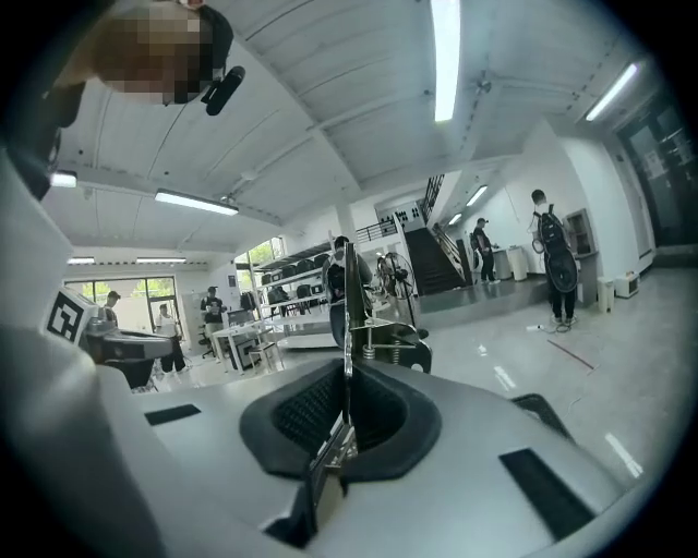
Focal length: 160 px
[request] distance from camera to the spot at (237, 361)? Answer in metres. Round it.
[reply] 2.2 meters
[request] Along the viewing direction, how far away is the spot at (267, 178)? Answer in metres. Round it.
[reply] 2.1 meters
[request] Check which of the spot at (396, 184) and the spot at (293, 217) is farther from the camera.
[reply] The spot at (293, 217)
[request] How far into the scene is the spot at (365, 172), counting from the camera? Answer in metres. Round it.
[reply] 2.6 meters
